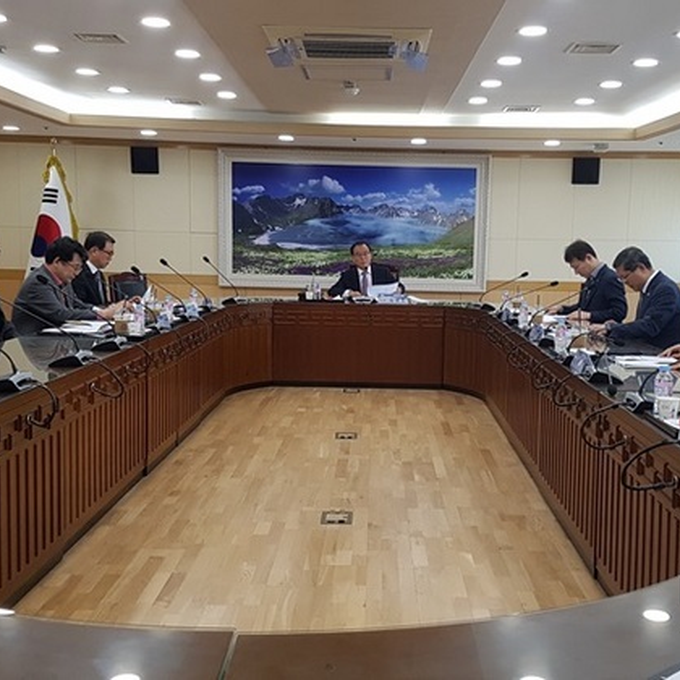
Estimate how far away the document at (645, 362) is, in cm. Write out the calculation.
Edges: (615, 362), (675, 362)
Real size across the view ≈ 30.1 cm
Size in pixels = 675 − 615 = 60 px
Focal length ≈ 680 px
Distance = focal length × real size ÷ size in pixels = 680 × 30.1 ÷ 60 = 341.1 cm
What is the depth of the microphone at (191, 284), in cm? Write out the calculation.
Edges: (162, 257), (212, 309)
Real size across the view ≈ 55.0 cm
Size in pixels = √((212 − 162)² + (309 − 257)²) = 72 px
Distance = focal length × real size ÷ size in pixels = 680 × 55.0 ÷ 72 = 519.4 cm
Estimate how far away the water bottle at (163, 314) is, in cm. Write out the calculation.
Edges: (165, 298), (164, 330)
Real size across the view ≈ 20.7 cm
Size in pixels = √((165 − 164)² + (330 − 298)²) = 32 px
Distance = focal length × real size ÷ size in pixels = 680 × 20.7 ÷ 32 = 439.9 cm
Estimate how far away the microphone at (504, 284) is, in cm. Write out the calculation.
Edges: (480, 305), (528, 271)
Real size across the view ≈ 46.5 cm
Size in pixels = √((528 − 480)² + (305 − 271)²) = 59 px
Distance = focal length × real size ÷ size in pixels = 680 × 46.5 ÷ 59 = 535.9 cm
